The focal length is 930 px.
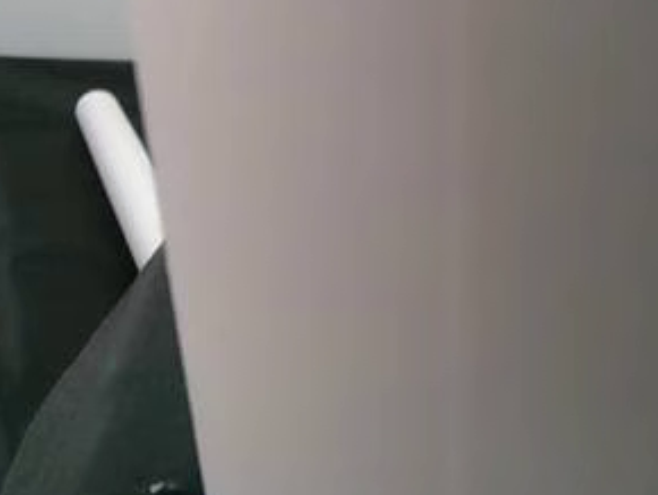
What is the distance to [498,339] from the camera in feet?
0.184

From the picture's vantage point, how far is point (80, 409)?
0.232 feet

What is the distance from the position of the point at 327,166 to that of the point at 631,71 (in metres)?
0.018

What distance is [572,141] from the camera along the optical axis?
1.94 inches

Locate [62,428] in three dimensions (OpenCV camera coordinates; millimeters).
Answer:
(-19, 13, 71)

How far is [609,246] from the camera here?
5.2 cm

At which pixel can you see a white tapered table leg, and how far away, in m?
(550, 130), 0.049 m

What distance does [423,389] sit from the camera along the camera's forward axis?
0.059 metres

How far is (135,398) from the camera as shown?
2.77 inches

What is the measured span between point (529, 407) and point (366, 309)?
0.012 m

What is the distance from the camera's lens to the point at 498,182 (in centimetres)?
5.1

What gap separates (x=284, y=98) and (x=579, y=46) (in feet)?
0.054

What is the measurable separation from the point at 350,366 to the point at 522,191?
0.053 feet

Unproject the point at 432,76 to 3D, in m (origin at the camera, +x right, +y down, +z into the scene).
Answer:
(0.006, -0.009, 0.049)

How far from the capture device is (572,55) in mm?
47
